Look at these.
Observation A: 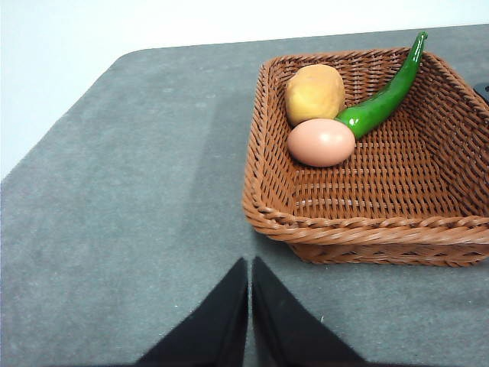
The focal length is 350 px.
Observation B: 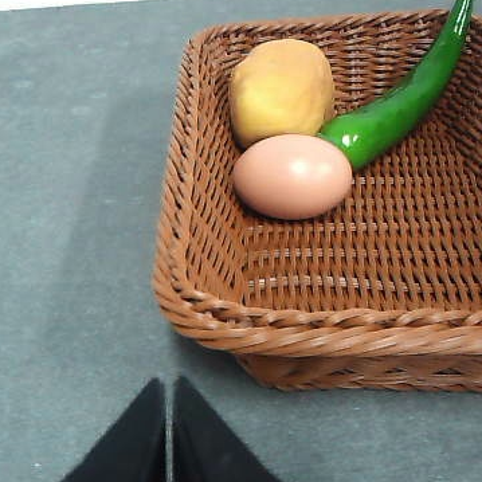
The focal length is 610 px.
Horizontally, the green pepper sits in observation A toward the right.
